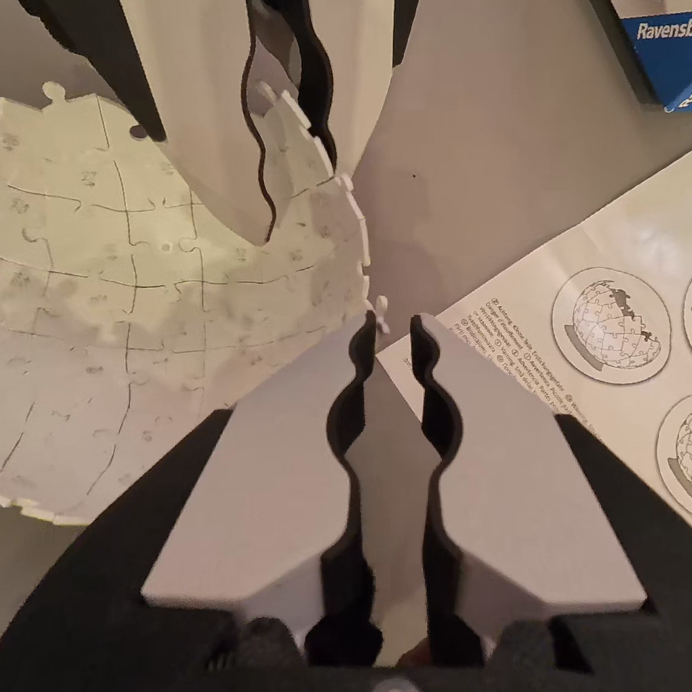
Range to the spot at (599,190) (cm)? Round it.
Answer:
21
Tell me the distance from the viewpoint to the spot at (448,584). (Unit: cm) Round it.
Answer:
7
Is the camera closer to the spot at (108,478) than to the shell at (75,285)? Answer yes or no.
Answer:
yes
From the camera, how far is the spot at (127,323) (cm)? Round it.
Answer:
19
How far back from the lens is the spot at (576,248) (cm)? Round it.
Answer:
21
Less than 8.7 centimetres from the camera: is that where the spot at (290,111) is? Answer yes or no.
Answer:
no
